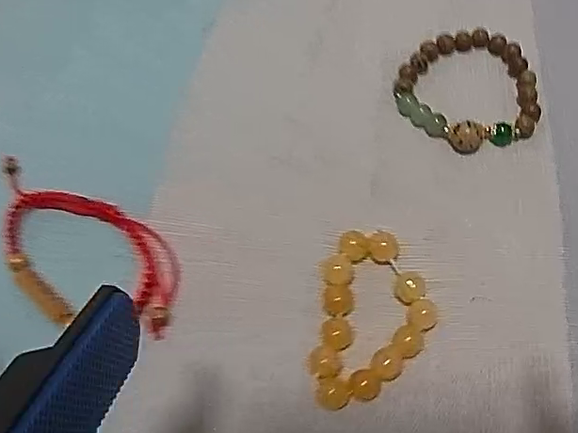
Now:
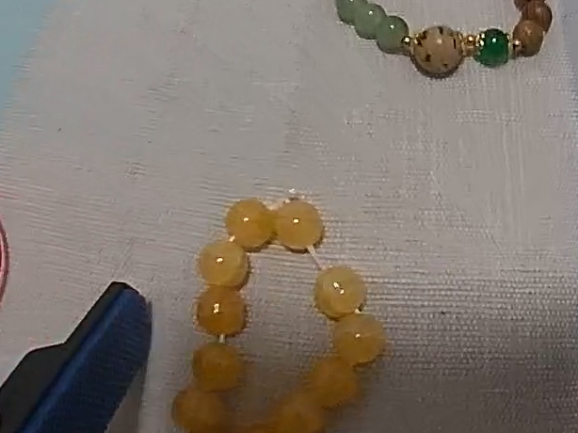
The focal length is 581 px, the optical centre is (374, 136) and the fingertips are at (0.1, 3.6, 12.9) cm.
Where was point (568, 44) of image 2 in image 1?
[552, 129]
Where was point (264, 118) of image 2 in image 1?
[354, 179]
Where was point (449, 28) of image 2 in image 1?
[474, 122]
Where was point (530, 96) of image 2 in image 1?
[527, 166]
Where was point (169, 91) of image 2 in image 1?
[287, 160]
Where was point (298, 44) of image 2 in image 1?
[373, 129]
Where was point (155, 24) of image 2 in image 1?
[270, 111]
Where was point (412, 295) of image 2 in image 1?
[456, 288]
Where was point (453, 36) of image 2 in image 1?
[476, 127]
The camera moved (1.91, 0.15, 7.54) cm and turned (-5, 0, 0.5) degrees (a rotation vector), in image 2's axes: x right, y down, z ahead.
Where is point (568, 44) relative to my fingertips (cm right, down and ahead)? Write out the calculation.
Same point in image 1: (552, 129)
Lens distortion: too large to triangulate
Depth by eye: about 14.8 cm
Right of the camera: about 5.2 cm
Down from the camera: about -2.5 cm
From the fingertips = (right, down, depth) - fingertips = (5.2, -2.5, 14.8) - (0.1, 3.6, 12.9) = (5.1, -6.1, 1.9) cm
Between the fingers? no
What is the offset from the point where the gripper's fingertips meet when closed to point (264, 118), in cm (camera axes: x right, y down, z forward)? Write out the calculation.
Same point in image 1: (354, 179)
Lens distortion: small
With the camera's turn undone = (354, 179) rotated by (5, 0, -0.5) degrees = (354, 128)
Parallax in x = 354 - 264 = 90 px
Pixels from centre = 354 - 374 = -20 px
Depth = (focal length * move right - pixels from centre * move ahead) / parallax = (581 * 1.91 - (-20) * 7.54) / 90 = (1109.71 - (-150.8)) / 90 = 1260.51 / 90 = 14.0 cm
Right of the camera = (x - centre x) * depth / focal length = (264 - 374) * 14.0 / 581 = -2.7 cm
Down from the camera = (y - centre y) * depth / focal length = (118 - 136) * 14.0 / 581 = -0.4 cm
From the fingertips = (right, down, depth) - fingertips = (-2.7, -0.4, 14.0) - (0.1, 3.6, 12.9) = (-2.8, -4.0, 1.1) cm
Between the fingers? no
